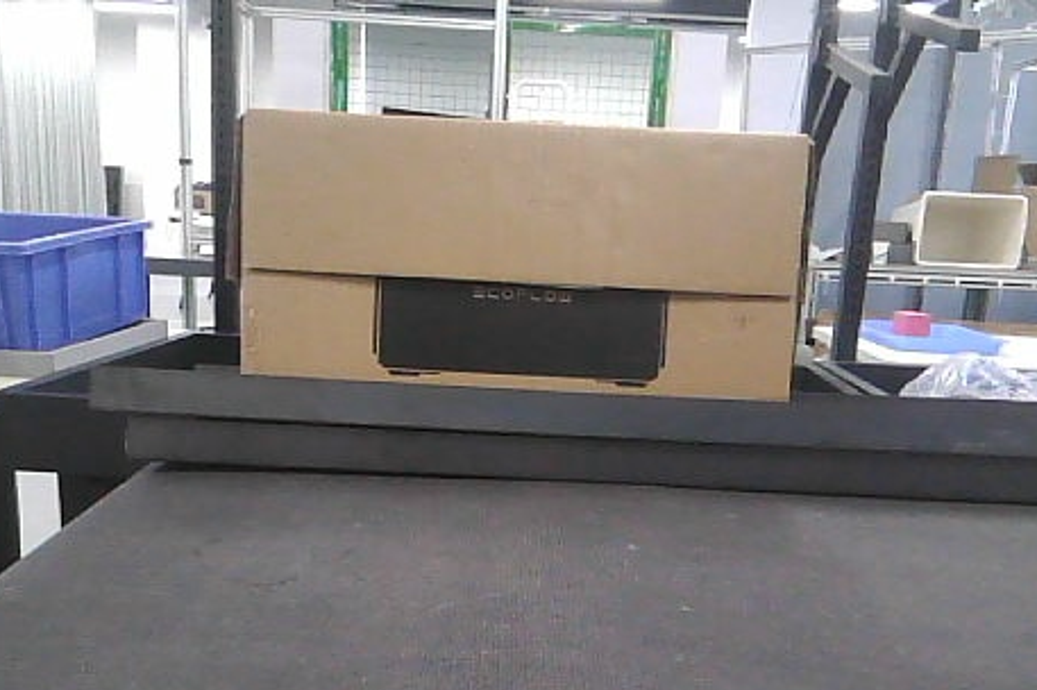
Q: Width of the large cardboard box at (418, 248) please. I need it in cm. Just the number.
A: 20.7
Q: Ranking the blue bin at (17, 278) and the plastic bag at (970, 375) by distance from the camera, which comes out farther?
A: plastic bag
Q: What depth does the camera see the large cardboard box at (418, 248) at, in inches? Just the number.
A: 35.0
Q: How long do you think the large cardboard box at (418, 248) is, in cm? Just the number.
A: 45.0
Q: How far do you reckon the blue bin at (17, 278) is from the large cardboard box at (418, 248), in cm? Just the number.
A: 69.2
